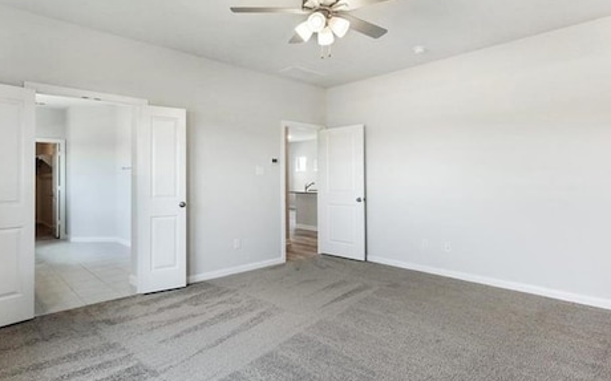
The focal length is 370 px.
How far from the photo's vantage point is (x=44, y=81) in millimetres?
3394

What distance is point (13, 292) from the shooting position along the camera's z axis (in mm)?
3216

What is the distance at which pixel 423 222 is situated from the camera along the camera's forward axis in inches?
196

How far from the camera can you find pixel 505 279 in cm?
430

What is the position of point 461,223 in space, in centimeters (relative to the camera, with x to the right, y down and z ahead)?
(192, 39, 463)

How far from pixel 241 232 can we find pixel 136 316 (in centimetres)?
183

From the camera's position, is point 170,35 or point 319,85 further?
point 319,85

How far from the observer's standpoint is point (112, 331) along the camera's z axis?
3.12 meters

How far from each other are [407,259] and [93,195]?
5.99 meters

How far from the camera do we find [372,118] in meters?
5.50

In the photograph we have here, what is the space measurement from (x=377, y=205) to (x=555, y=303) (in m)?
2.40

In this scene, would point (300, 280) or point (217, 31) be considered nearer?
point (217, 31)

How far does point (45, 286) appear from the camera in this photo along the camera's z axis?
14.3ft

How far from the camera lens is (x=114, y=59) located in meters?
3.81

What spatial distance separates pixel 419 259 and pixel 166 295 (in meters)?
3.17

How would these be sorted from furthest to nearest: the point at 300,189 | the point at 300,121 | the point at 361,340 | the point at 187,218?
the point at 300,189 → the point at 300,121 → the point at 187,218 → the point at 361,340

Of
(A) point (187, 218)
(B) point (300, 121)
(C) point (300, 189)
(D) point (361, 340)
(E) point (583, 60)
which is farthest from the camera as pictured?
(C) point (300, 189)

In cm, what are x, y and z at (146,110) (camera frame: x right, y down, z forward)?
(-175, -88, 401)

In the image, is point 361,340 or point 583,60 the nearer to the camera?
point 361,340

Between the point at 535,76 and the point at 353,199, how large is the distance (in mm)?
2824

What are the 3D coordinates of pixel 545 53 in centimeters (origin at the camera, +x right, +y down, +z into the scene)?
(253, -146, 385)

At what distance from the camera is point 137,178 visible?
4.07 metres

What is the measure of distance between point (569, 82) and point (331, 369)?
3.60m
